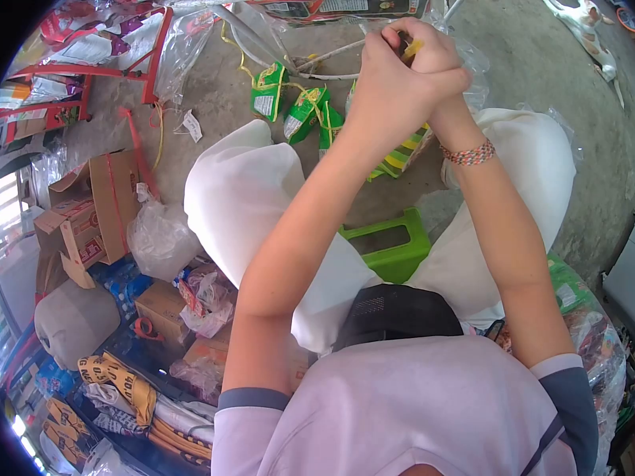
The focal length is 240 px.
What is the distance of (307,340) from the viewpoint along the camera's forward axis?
39.1 centimetres

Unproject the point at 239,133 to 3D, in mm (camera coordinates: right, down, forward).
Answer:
(-157, -206, 436)

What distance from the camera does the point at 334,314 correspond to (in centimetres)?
36.5

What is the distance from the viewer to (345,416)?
15.7 cm

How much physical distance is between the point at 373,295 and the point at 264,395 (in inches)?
9.21

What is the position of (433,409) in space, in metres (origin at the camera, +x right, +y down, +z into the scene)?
(0.087, 0.134, 0.139)

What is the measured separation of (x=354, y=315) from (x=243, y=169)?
0.254 meters

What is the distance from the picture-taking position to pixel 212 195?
25.4 cm

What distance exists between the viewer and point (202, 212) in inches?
10.25

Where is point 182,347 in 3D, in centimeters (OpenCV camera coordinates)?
(-61.0, 47.5, 87.9)

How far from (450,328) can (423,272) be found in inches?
5.33

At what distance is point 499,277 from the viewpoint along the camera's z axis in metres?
0.226

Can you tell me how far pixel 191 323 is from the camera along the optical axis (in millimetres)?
873

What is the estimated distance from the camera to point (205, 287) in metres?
0.843

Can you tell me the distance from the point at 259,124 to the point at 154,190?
1.981ft

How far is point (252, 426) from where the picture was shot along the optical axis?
6.21 inches
